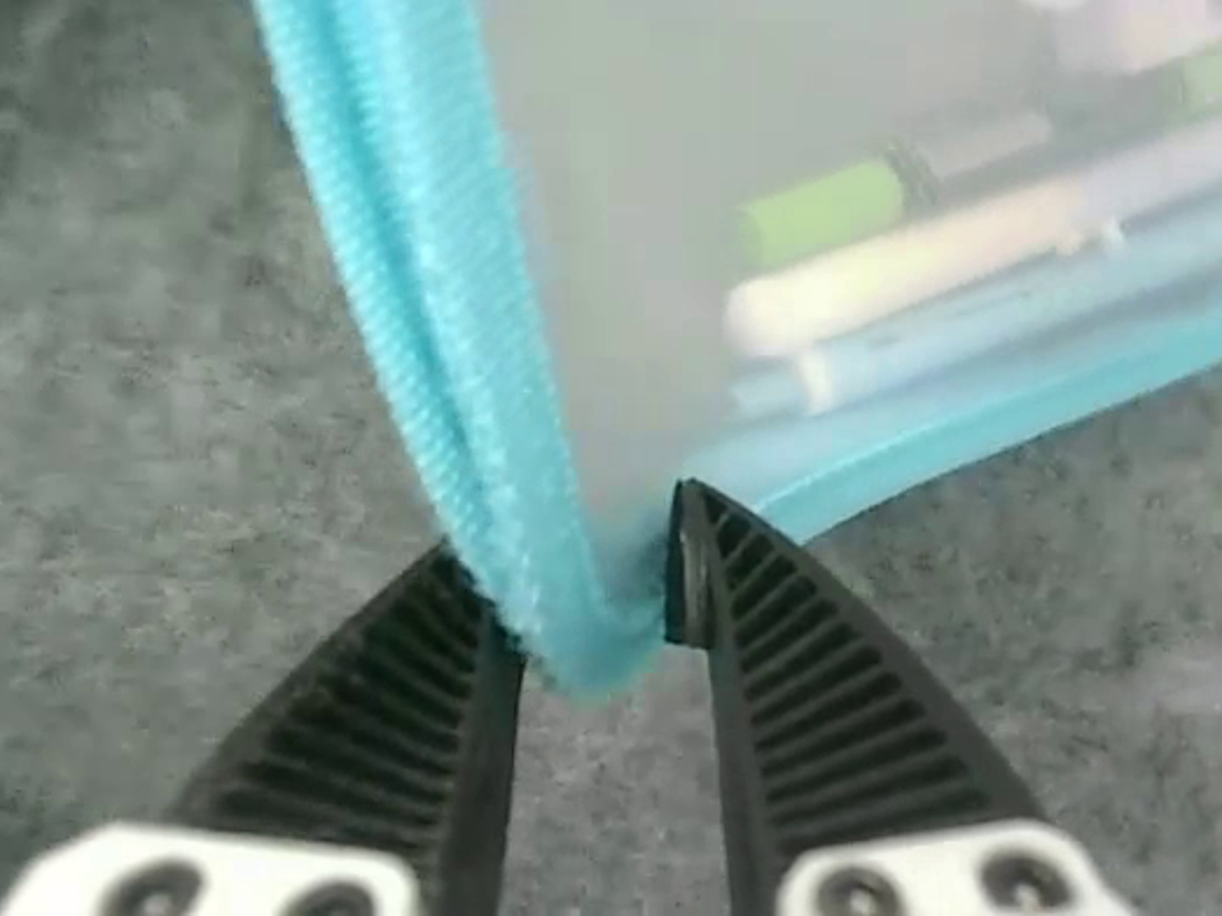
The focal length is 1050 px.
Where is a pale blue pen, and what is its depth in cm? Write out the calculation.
Location: (872, 361)
Opposite edges: (998, 282), (1019, 339)
Span in pixels = sqrt((1019 - 998)^2 + (339 - 282)^2) = 61 px
True span: about 1.1 cm
Depth = focal length * true span / span in pixels = 1050 * 1.1 / 61 = 18.9 cm
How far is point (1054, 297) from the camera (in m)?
0.196
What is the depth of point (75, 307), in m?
0.179
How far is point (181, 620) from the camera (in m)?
0.185
